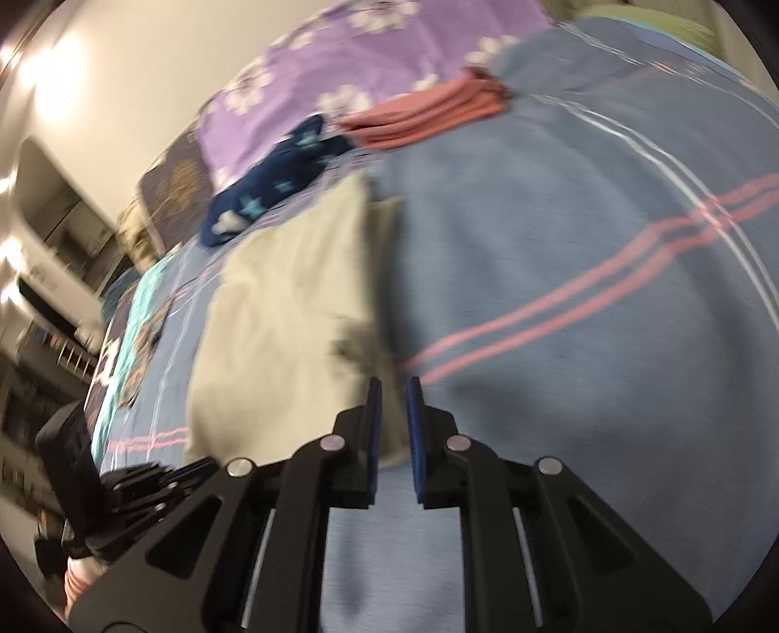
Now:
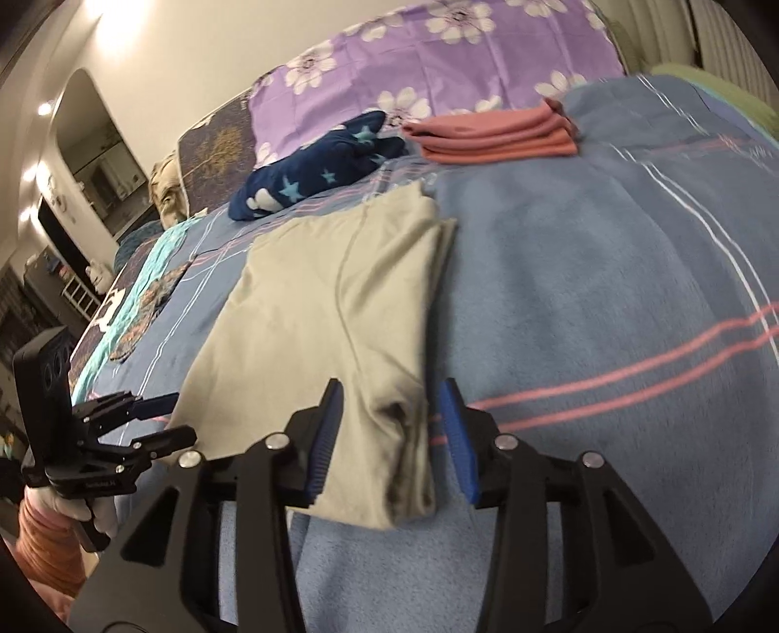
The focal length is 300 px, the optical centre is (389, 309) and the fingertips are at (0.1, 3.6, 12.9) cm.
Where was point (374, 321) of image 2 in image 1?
[334, 303]
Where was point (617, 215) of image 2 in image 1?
[540, 155]
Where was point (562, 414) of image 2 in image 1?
[513, 339]
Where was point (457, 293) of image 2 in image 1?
[406, 258]
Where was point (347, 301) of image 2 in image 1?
[310, 293]
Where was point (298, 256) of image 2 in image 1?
[264, 266]
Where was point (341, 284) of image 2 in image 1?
[304, 280]
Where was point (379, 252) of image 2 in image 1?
[328, 245]
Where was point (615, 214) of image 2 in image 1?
[538, 155]
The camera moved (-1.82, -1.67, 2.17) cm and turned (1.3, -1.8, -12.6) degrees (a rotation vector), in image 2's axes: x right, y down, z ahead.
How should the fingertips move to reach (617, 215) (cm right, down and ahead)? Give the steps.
Same point in image 1: (540, 155)
Lens distortion: too large to triangulate
Estimated depth ~ 15.8 cm
Right of the camera ~ 16.0 cm
Down from the camera ~ -6.6 cm
From the fingertips = (right, down, depth) - fingertips = (16.0, -6.6, 15.8) - (0.1, 3.6, 12.9) = (15.9, -10.2, 2.9) cm
If I closed now, would that point be between the fingertips? no
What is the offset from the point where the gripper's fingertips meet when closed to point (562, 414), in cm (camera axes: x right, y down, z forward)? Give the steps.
Same point in image 1: (513, 339)
Lens distortion: too large to triangulate
Estimated depth ~ 11.3 cm
Right of the camera ~ 7.8 cm
Down from the camera ~ 4.7 cm
From the fingertips = (right, down, depth) - fingertips = (7.8, 4.7, 11.3) - (0.1, 3.6, 12.9) = (7.7, 1.1, -1.6) cm
If I closed now, would that point be between the fingertips? no
